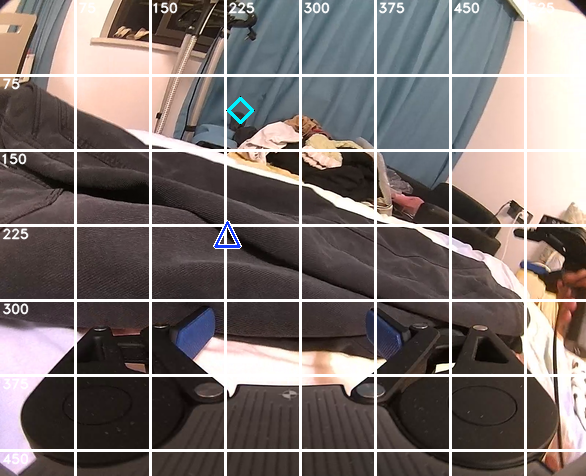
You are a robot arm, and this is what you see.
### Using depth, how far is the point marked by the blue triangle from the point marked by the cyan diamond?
131 cm

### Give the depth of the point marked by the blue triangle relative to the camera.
18 cm

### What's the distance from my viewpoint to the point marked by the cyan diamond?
128 cm

